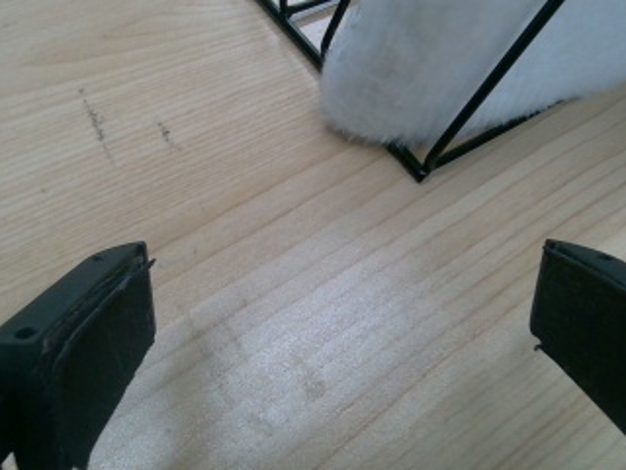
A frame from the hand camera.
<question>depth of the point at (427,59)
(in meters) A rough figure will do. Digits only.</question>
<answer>0.11</answer>
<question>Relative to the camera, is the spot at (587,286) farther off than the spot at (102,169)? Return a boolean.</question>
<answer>false</answer>
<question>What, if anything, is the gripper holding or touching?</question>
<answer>Nothing is being held.</answer>
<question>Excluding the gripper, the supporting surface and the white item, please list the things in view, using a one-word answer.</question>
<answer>Frame</answer>
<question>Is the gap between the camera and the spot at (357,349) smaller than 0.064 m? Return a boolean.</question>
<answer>false</answer>
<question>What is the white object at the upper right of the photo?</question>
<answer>It is a soft, fluffy item with a fur-like texture.</answer>
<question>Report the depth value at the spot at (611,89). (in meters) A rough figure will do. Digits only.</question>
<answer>0.17</answer>
